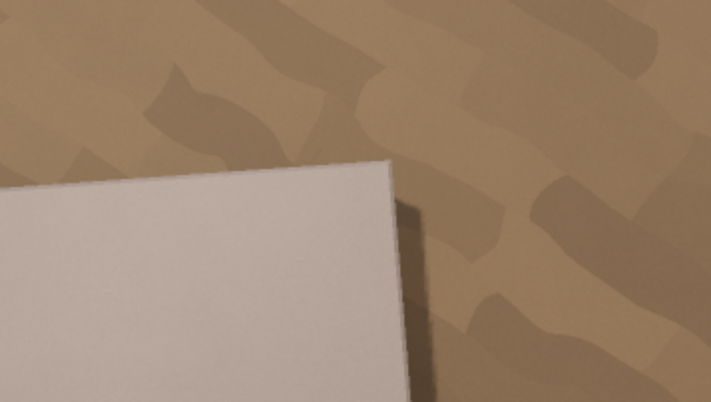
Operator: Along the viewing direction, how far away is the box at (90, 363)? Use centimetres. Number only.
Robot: 20.2
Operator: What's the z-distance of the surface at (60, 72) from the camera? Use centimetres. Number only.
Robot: 25.3
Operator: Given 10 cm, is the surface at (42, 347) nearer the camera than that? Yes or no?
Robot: no
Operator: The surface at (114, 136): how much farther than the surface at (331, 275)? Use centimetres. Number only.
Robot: 4.7
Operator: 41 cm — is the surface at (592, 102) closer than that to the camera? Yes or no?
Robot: yes
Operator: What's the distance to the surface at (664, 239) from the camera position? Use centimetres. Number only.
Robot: 25.7
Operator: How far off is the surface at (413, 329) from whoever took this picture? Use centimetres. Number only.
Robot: 25.2
